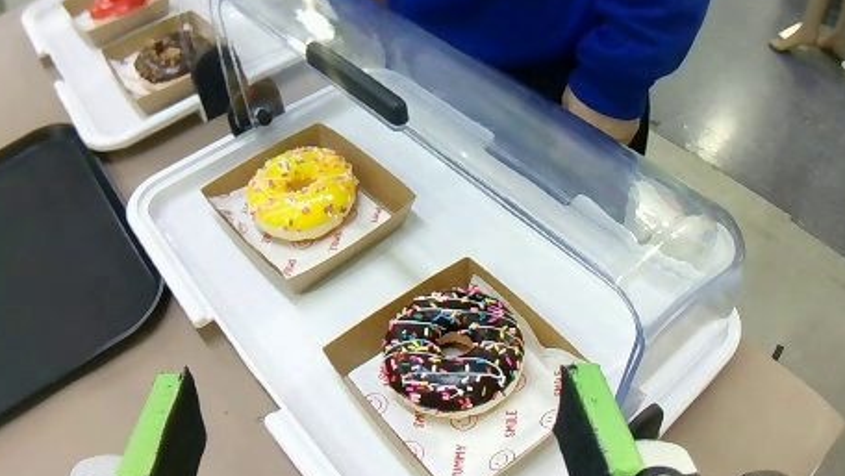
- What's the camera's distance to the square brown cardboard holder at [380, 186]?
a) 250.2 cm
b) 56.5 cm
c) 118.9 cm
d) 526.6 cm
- b)
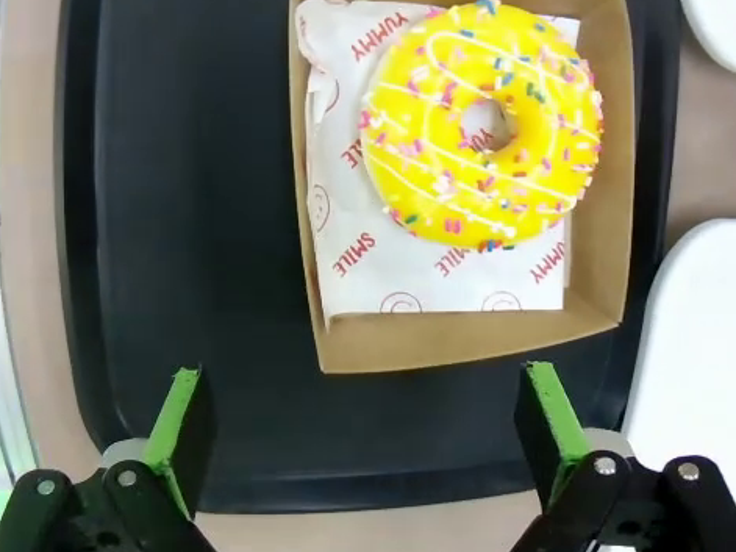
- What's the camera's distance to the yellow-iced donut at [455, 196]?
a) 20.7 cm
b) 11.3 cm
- a)
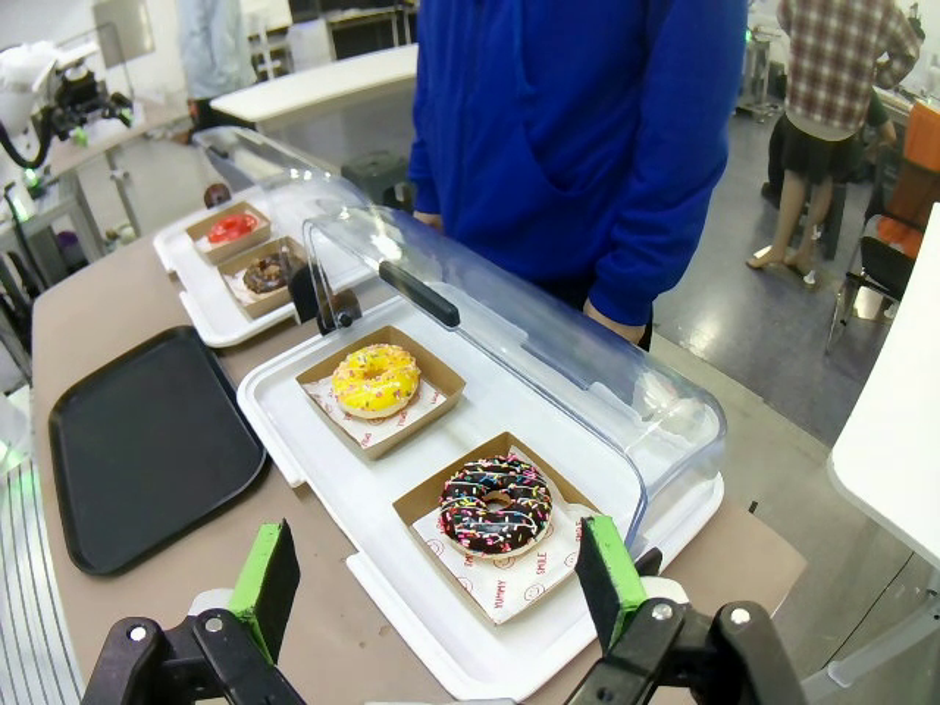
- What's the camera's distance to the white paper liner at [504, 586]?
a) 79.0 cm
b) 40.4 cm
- b)
